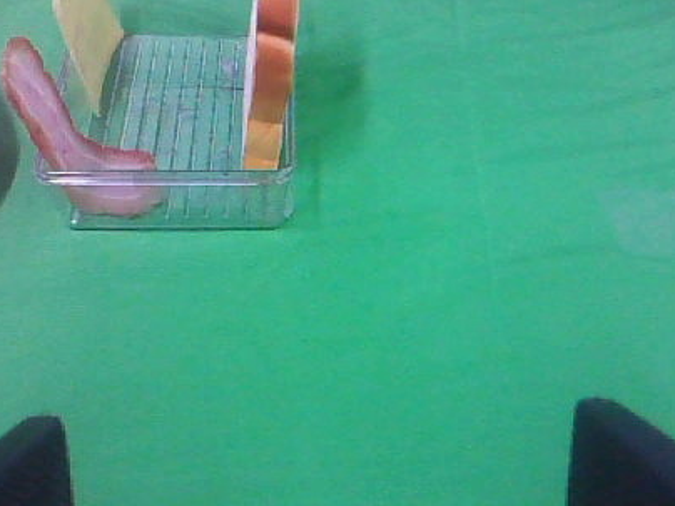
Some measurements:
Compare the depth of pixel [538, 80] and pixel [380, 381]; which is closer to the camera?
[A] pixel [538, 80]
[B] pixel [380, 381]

[B]

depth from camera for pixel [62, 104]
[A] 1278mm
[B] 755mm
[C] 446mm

[C]

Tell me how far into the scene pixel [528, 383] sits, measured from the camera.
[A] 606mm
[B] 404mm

[B]

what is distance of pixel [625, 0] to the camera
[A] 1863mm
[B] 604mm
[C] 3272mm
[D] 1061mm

[B]

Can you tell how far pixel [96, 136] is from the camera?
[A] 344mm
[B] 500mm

[B]

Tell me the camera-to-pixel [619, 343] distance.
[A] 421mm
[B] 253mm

[A]

